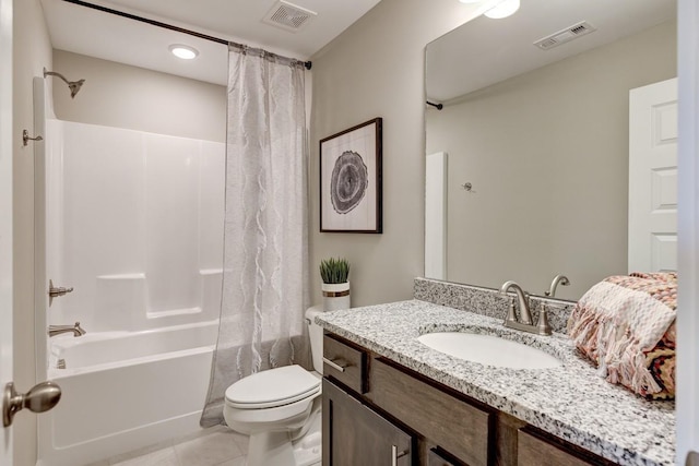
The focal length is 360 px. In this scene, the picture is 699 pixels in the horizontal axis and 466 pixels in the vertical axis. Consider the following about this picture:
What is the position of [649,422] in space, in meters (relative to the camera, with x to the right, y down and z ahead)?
(0.51, 0.32, 0.60)

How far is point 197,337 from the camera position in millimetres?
2877

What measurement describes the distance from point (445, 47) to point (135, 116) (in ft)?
7.81

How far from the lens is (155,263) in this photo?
2.79m

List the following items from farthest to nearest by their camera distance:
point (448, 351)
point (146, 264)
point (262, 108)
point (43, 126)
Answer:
point (146, 264), point (262, 108), point (43, 126), point (448, 351)

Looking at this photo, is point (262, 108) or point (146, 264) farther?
point (146, 264)

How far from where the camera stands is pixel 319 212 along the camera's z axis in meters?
2.45

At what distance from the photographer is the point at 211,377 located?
2.13 m

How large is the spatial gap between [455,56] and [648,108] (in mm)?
768

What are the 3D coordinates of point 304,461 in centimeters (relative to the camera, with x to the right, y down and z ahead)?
(-24, 121, 188)

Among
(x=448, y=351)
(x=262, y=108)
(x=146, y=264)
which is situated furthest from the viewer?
(x=146, y=264)

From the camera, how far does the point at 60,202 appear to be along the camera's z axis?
8.07 feet

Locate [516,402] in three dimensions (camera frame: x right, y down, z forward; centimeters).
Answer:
(32, 33, 69)

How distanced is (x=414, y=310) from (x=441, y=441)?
0.63m

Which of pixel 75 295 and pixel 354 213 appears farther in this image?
pixel 75 295

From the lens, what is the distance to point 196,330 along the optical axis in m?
2.88

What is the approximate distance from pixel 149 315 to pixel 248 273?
113 cm

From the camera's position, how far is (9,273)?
24.9 inches

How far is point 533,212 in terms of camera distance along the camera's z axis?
125cm

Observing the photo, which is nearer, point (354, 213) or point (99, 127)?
point (354, 213)

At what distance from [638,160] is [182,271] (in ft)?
9.64

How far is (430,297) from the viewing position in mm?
1602

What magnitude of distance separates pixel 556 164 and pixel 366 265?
1.13m
